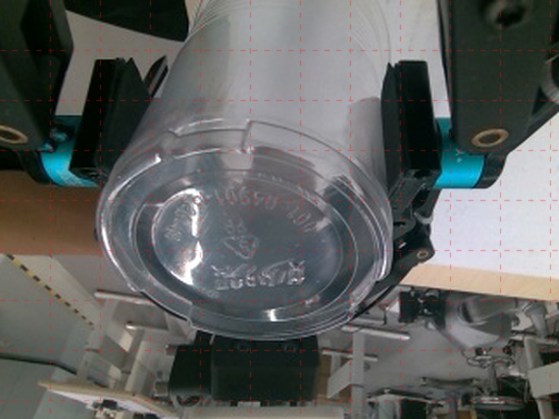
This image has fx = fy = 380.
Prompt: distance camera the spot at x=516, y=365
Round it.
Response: Roughly 247 centimetres.

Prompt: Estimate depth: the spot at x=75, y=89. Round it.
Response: Somewhere near 117 centimetres.

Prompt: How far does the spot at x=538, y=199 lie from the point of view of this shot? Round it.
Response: 36 centimetres from the camera.

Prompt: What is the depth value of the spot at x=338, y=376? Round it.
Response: The spot at x=338, y=376 sits about 277 centimetres away.

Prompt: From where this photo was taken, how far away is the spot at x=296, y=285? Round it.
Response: It's 8 centimetres away.

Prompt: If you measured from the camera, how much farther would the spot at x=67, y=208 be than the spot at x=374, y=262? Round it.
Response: It's 25 centimetres farther away.

